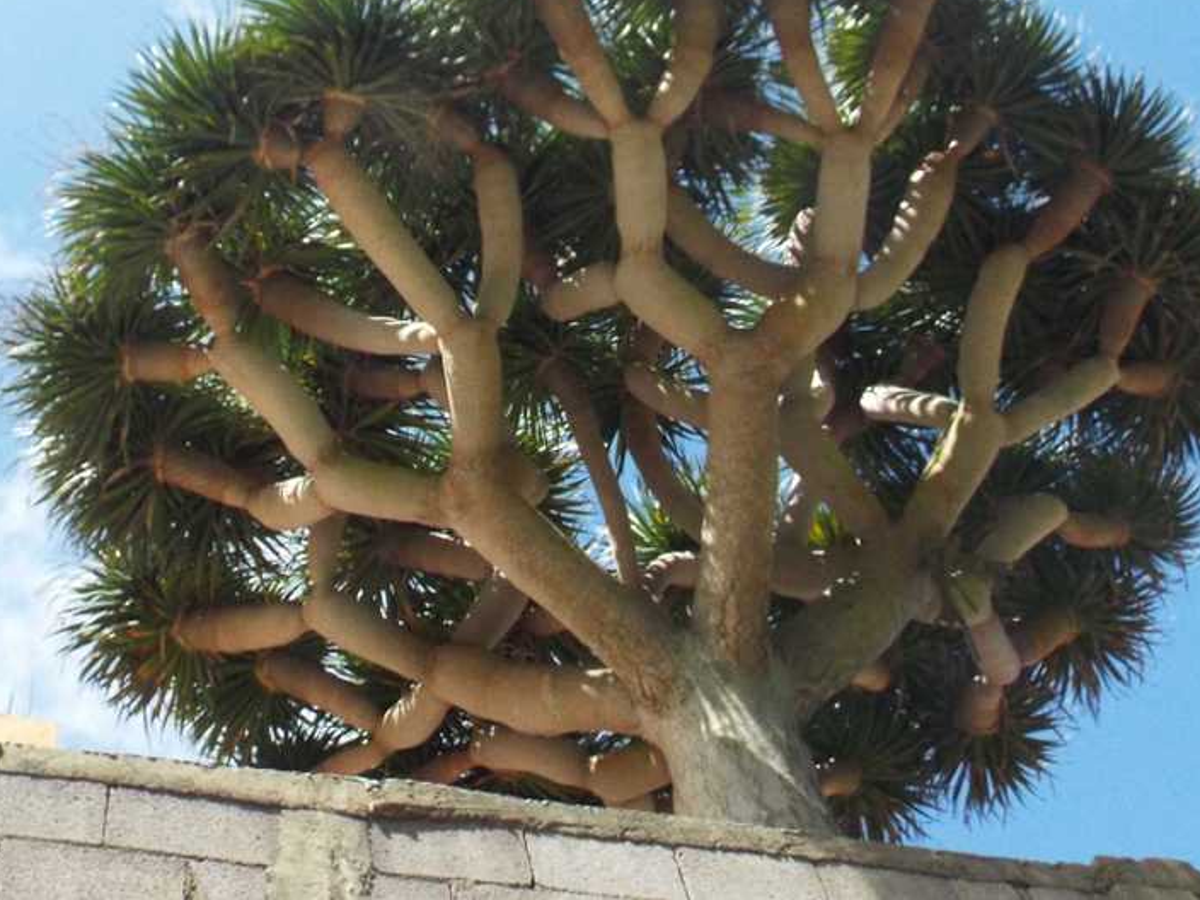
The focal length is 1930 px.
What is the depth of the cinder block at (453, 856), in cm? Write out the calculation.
Opposite edges: (375, 844), (527, 856)
Real span ≈ 33.2 cm
Span in the image = √((527 − 375)² + (856 − 844)²) = 152 px
Distance from the camera = focal length × real span ÷ span in the image = 1930 × 33.2 ÷ 152 = 421.6 cm
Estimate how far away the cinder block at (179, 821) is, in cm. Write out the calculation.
Opposite edges: (105, 815), (274, 838)
Real span ≈ 35.0 cm
Span in the image = √((274 − 105)² + (838 − 815)²) = 171 px
Distance from the camera = focal length × real span ÷ span in the image = 1930 × 35.0 ÷ 171 = 395.0 cm
